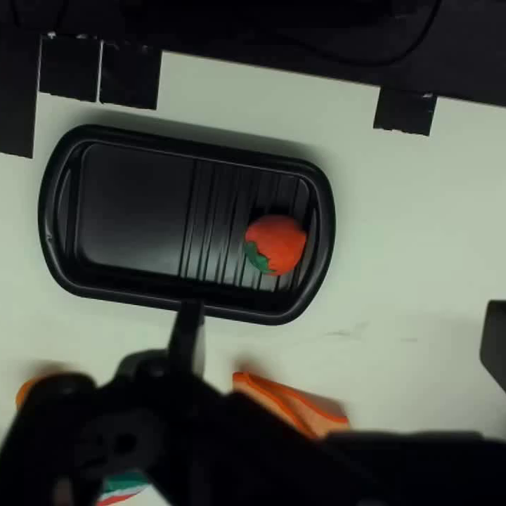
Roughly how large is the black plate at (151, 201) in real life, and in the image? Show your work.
True span ≈ 25.6 cm
Edges: (39, 202), (331, 251)
Apparent span = sqrt((331 - 39)^2 + (251 - 202)^2) = 296 px
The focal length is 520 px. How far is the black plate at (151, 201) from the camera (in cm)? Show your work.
Distance from the camera = focal length * true span / apparent span = 520 * 25.6 / 296 = 45.0 cm
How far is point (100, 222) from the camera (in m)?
0.479
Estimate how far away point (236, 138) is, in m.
0.454
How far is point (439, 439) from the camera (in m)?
0.096
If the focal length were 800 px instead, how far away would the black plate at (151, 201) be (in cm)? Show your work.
Distance from the camera = focal length * true span / apparent span = 800 * 25.6 / 296 = 69.2 cm
